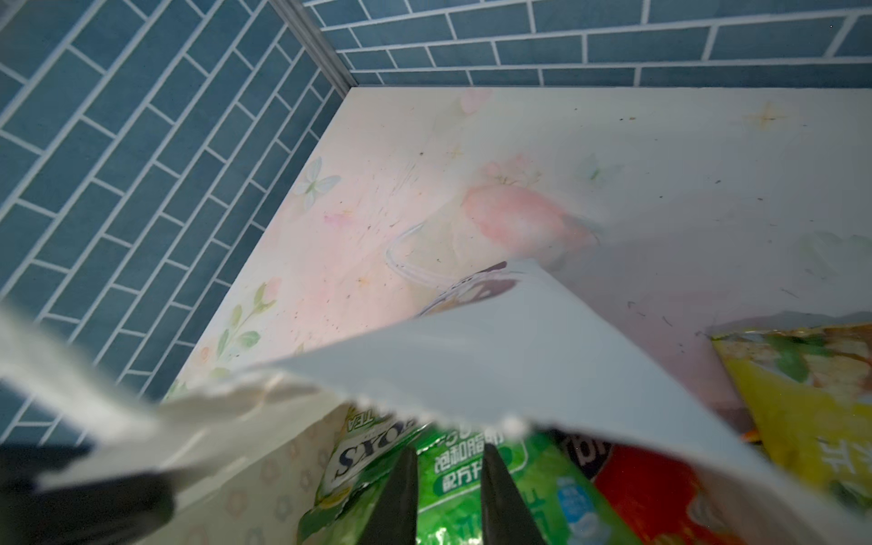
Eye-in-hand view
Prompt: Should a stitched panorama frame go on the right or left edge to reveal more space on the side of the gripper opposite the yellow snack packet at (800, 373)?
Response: Left

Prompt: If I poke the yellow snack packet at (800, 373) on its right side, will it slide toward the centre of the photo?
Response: Yes

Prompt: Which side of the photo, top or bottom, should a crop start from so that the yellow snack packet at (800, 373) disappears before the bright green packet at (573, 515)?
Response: Top

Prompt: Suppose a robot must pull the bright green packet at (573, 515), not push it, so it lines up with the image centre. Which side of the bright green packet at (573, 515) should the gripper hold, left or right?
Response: Left

